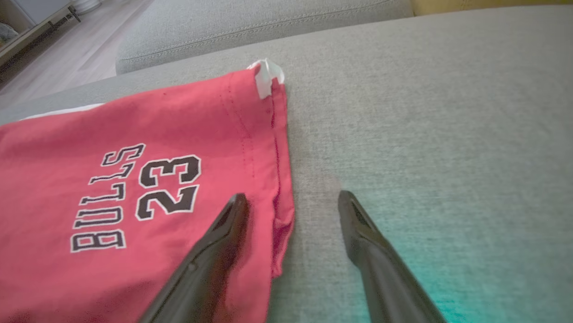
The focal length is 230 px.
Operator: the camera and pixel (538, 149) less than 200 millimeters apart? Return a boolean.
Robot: true
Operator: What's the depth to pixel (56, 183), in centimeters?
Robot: ~12.9 centimeters
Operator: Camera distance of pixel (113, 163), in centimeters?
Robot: ~13.3 centimeters
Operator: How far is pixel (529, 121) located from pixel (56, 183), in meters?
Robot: ~0.270 meters
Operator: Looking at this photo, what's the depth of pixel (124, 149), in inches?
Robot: ~5.5 inches
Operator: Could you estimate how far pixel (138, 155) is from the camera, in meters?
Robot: ~0.134 meters
